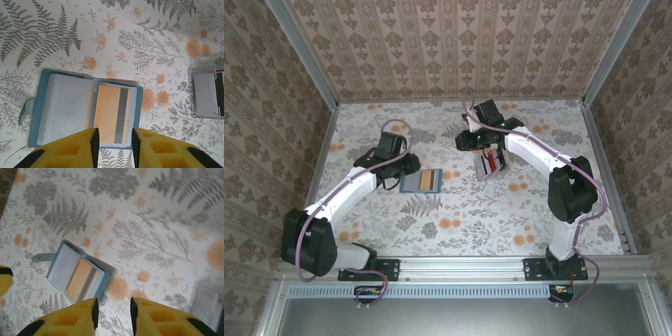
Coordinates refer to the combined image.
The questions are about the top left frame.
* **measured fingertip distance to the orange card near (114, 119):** 4.6 inches
